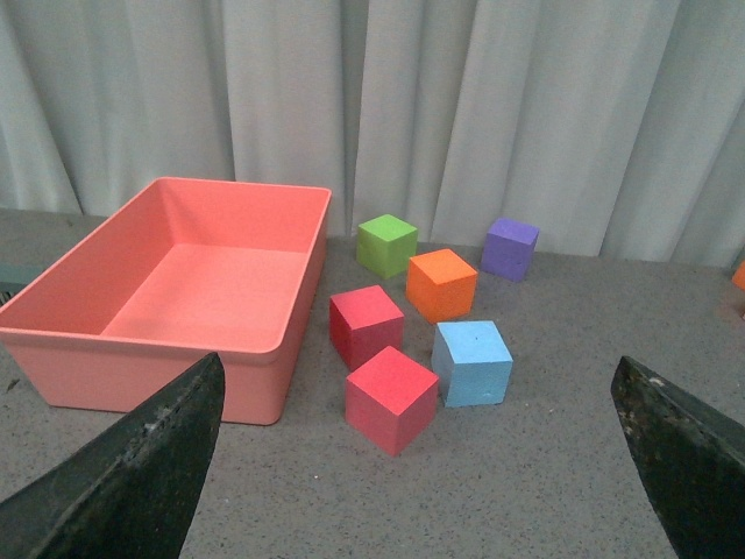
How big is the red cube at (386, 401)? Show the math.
Real size ≈ 8.0 cm
Edges: (363, 432), (417, 363)
Apparent size = sqrt((417 - 363)^2 + (432 - 363)^2) = 88 px
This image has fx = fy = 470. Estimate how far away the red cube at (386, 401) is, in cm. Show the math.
Depth = focal length * real size / apparent size = 470 * 8.0 / 88 = 42.7 cm
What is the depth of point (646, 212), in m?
0.694
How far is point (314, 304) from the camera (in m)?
0.590
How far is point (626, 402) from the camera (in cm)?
9.5
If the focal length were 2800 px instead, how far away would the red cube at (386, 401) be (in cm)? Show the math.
Depth = focal length * real size / apparent size = 2800 * 8.0 / 88 = 254.5 cm
